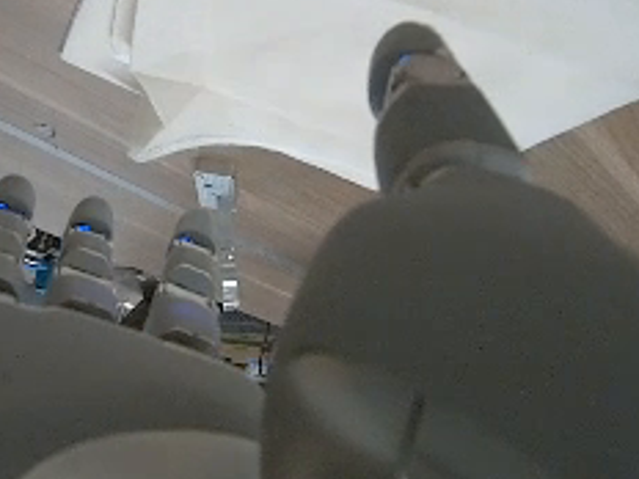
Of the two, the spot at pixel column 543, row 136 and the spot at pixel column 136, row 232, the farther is the spot at pixel column 136, row 232.
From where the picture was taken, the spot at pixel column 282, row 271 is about seventy-one centimetres away.
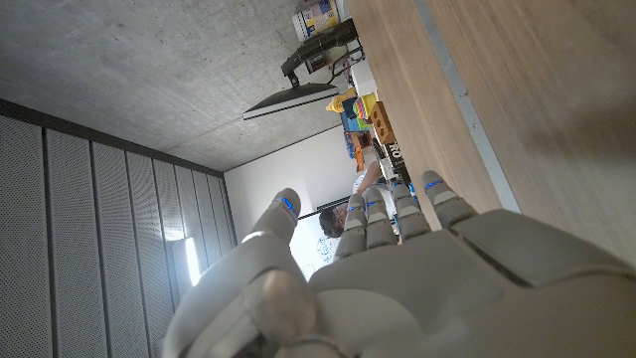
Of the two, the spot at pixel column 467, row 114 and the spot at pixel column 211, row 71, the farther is the spot at pixel column 211, row 71.
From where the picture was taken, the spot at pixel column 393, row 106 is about forty centimetres away.
